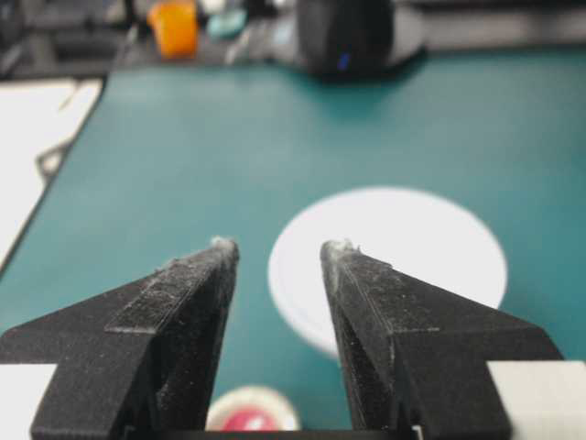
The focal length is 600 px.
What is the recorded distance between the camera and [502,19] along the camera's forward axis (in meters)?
0.820

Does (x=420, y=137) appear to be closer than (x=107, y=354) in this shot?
No

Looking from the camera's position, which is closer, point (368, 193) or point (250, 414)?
point (250, 414)

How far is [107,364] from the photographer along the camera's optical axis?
0.254 ft

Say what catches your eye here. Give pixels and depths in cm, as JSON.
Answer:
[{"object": "bowl", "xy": [404, 248], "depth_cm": 46.1}]

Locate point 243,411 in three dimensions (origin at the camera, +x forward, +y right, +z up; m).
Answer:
(0.372, -0.029, -0.114)

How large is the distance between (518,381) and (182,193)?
0.520 meters

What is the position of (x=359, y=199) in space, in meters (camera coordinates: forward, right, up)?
(0.445, 0.052, 0.022)

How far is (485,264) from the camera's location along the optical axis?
40.6 centimetres

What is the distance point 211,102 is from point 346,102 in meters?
0.160

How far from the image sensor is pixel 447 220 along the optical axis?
0.438m

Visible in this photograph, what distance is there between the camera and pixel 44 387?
76 mm

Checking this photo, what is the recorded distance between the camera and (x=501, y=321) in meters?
0.089

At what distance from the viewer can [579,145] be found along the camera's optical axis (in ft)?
1.940

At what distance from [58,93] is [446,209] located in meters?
0.541

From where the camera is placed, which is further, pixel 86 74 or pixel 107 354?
pixel 86 74

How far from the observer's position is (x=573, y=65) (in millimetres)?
716

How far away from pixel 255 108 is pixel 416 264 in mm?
318
